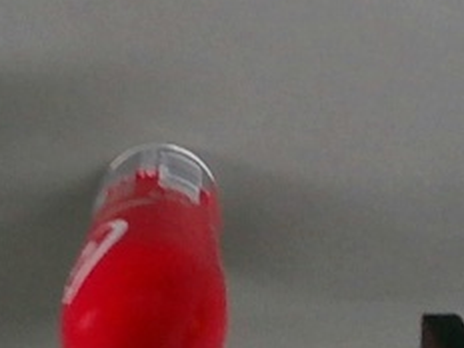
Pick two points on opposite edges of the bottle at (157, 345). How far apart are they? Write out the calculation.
True size ≈ 4.4 cm
Edge pixels: (63, 345), (223, 345)
Apparent size = 223 - 63 = 160 px
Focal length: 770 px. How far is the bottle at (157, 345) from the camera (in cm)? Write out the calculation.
Distance from the camera = focal length × true size / apparent size = 770 × 4.4 / 160 = 21.2 cm
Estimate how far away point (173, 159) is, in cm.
31.3
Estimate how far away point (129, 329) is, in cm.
19.7
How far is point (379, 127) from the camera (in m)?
0.332
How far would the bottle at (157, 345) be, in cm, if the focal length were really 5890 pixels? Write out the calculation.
Distance from the camera = focal length × true size / apparent size = 5890 × 4.4 / 160 = 162.0 cm
